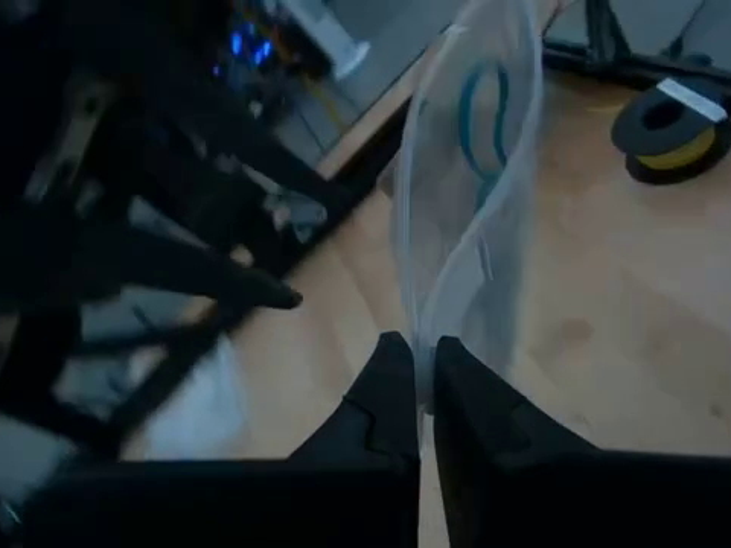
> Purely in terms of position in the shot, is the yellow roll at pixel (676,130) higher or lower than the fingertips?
In the shot, the yellow roll at pixel (676,130) appears higher than the fingertips.
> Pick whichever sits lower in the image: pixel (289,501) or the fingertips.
Pixel (289,501) is lower in the image.
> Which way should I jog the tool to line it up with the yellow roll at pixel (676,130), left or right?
I'm going with right.
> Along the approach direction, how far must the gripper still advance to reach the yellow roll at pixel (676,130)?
Around 23.9 centimetres forward.
